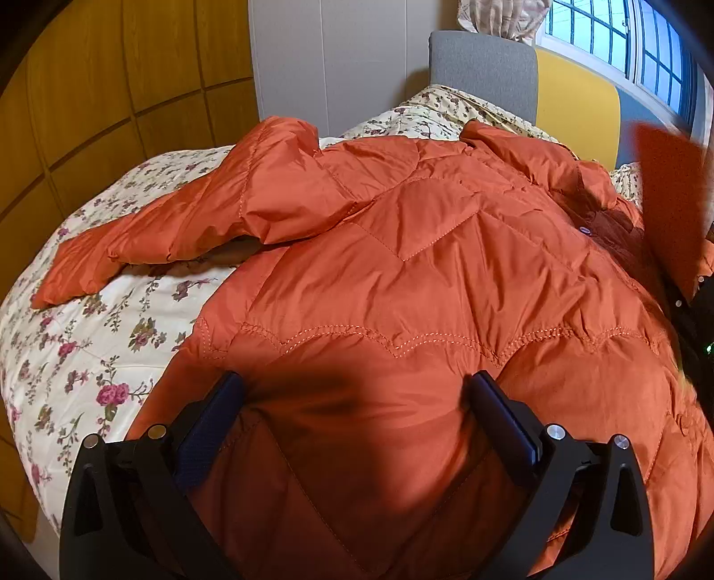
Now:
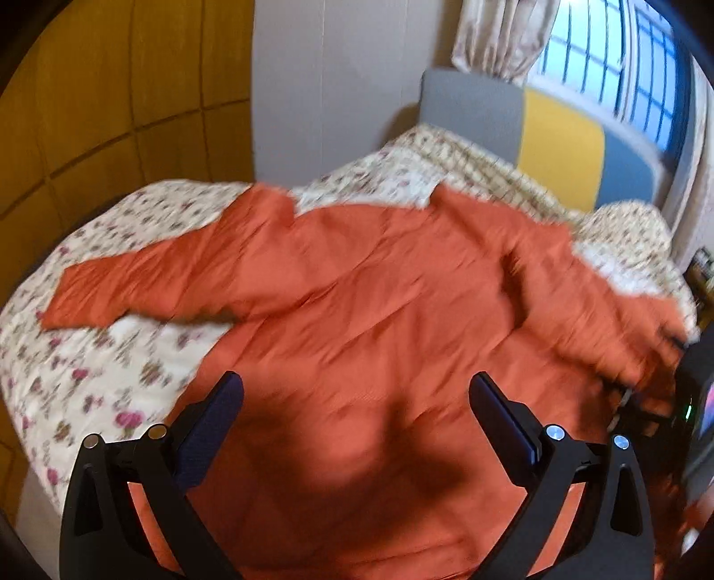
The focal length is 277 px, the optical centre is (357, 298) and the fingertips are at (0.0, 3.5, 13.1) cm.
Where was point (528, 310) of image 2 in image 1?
[599, 232]
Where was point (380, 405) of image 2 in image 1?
[463, 341]
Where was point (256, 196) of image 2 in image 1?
[270, 124]
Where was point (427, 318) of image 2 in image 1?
[496, 234]
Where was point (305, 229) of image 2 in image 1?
[331, 154]
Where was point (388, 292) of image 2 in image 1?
[442, 206]
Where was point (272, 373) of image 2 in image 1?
[306, 310]
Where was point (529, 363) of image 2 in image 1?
[621, 282]
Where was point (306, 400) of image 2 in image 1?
[360, 343]
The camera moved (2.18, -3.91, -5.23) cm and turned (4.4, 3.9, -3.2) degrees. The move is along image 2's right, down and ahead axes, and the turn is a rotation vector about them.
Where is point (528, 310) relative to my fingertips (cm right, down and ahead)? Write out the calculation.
In image 1: (599, 232)
Lens distortion: too large to triangulate
Estimated depth ≈ 21.8 cm
Right of the camera ≈ 15.6 cm
Down from the camera ≈ 1.1 cm
Offset = (right, down, depth) − fingertips = (15.6, 1.1, 21.8) − (0.0, 3.5, 13.1) = (15.6, -2.4, 8.7) cm
Is that point where the fingertips would close? no
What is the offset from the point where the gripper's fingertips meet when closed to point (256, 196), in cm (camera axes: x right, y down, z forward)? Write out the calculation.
In image 1: (270, 124)
Lens distortion: too large to triangulate
Estimated depth ≈ 25.9 cm
Right of the camera ≈ -10.5 cm
Down from the camera ≈ -10.5 cm
Offset = (right, down, depth) − fingertips = (-10.5, -10.5, 25.9) − (0.0, 3.5, 13.1) = (-10.5, -14.0, 12.8) cm
Is that point where the fingertips would close? no
